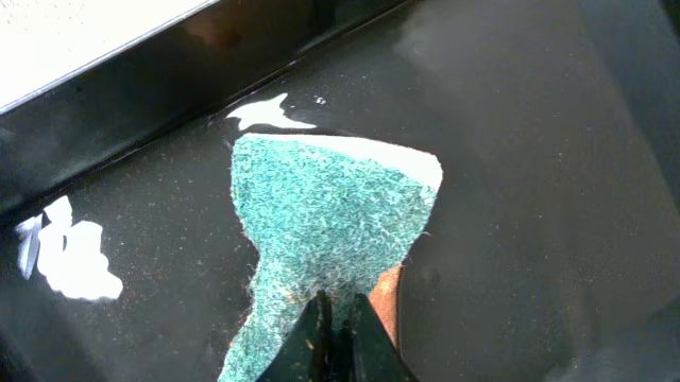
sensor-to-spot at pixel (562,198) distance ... 12.6 cm
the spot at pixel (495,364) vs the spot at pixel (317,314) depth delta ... 4.4 cm
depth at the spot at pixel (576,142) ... 12.6 cm
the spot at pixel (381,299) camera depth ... 10.3 cm
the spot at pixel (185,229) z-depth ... 11.4 cm
